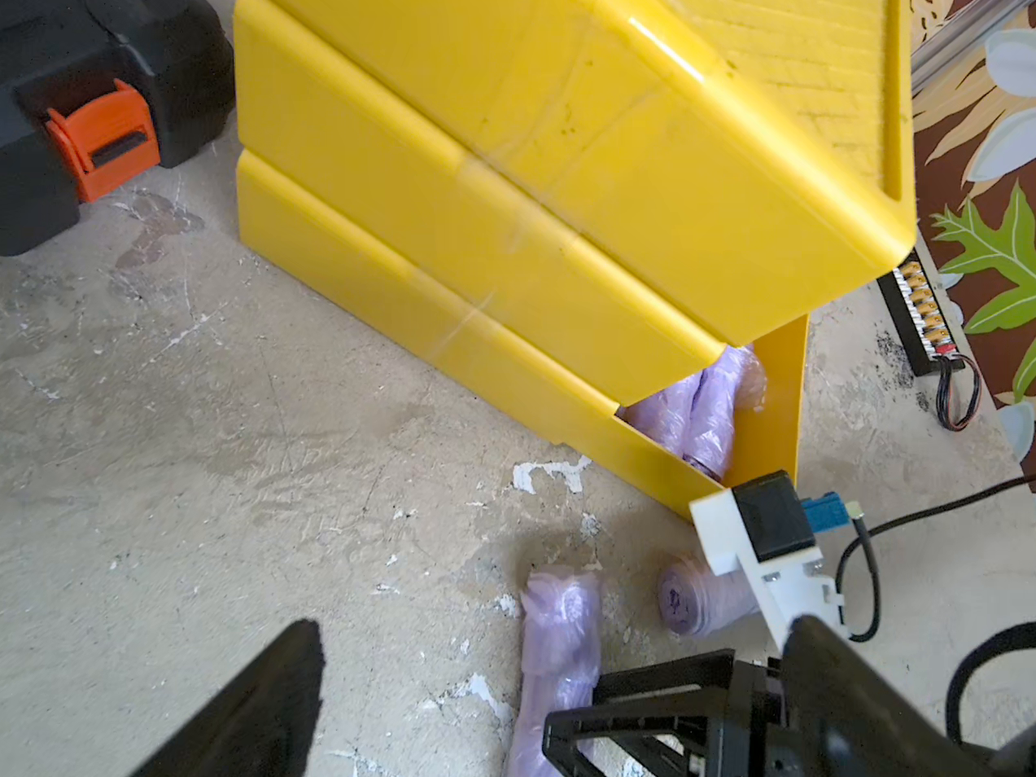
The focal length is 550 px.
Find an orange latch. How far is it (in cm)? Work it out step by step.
Position in the image: (103, 136)
Opposite edges: (90, 102), (126, 181)
Size in pixels = √((126 - 90)² + (181 - 102)²) = 87 px
Actual size ≈ 3.8 cm
Depth = focal length · actual size / size in pixels = 550 · 3.8 / 87 = 24.0 cm
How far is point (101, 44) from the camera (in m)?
0.217
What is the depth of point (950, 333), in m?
0.576
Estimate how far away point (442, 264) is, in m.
0.232
